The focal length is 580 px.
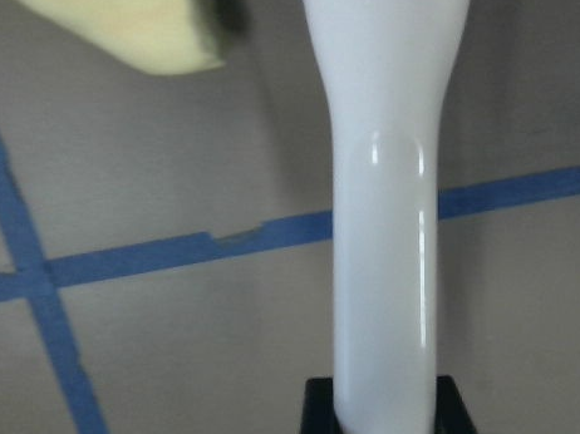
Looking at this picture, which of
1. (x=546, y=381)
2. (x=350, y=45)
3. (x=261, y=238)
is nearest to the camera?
(x=350, y=45)

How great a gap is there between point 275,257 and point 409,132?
8.8 centimetres

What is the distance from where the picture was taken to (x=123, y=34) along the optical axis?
16.5 centimetres

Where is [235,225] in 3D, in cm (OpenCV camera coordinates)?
(-1.8, 0.3, 19.0)

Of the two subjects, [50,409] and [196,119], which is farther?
[50,409]

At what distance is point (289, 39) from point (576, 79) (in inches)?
3.69

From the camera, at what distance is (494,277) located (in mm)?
203

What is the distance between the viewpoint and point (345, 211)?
0.125 meters

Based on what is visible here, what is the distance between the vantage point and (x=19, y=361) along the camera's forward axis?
8.02 inches

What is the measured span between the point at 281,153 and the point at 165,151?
0.116ft

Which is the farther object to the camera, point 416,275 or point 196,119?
point 196,119

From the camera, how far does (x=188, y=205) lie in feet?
0.613

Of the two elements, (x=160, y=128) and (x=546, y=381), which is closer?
(x=160, y=128)

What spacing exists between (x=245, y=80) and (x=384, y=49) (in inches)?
2.72

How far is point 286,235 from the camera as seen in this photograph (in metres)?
0.192

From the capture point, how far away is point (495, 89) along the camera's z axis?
17.9 centimetres

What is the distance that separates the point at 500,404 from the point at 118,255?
153 mm

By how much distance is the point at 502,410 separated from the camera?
0.224 meters

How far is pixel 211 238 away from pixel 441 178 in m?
0.078

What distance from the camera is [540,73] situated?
0.178 m

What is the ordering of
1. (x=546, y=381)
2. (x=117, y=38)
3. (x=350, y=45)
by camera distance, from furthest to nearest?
(x=546, y=381) → (x=117, y=38) → (x=350, y=45)

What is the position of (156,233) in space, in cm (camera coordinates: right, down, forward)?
(-4.2, 0.5, 19.0)

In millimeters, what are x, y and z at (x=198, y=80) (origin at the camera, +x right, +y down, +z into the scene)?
(-27, -40, 174)
